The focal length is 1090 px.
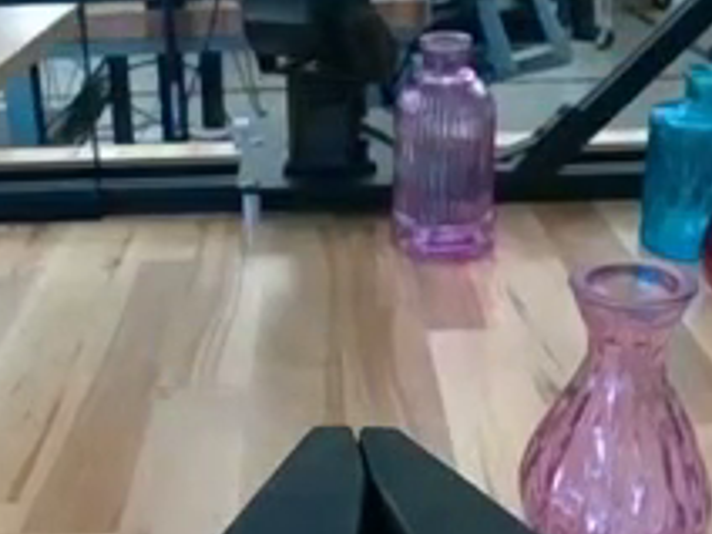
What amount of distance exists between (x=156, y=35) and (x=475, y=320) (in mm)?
1371

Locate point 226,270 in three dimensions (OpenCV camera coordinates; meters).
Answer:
(-0.080, 0.002, 0.659)

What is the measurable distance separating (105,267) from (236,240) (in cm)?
9.0

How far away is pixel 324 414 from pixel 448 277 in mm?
177

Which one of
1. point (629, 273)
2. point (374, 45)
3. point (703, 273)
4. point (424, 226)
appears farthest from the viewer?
point (374, 45)

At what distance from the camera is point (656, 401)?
351 millimetres

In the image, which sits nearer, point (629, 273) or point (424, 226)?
point (629, 273)

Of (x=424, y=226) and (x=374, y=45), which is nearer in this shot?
(x=424, y=226)

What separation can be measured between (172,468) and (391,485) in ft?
1.226

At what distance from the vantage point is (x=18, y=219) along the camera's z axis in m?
0.755

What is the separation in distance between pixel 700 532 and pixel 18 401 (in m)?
0.308

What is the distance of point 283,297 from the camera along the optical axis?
2.028 ft

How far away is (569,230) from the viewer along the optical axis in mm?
715

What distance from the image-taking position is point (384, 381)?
52.3 centimetres

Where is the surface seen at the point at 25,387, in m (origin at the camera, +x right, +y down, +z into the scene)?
(-0.162, 0.059, 0.518)

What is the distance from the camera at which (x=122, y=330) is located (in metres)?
0.576

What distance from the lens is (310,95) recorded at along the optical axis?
0.735 metres

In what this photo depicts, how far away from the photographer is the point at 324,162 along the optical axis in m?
0.751

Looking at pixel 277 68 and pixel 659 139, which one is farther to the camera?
pixel 277 68

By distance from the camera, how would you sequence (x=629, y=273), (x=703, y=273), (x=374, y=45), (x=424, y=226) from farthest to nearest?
(x=374, y=45) > (x=424, y=226) > (x=703, y=273) > (x=629, y=273)

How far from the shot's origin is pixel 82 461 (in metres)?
0.454

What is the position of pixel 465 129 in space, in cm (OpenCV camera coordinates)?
(6.3, -8.2, 65.6)

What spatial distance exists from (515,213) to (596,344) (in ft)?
1.347
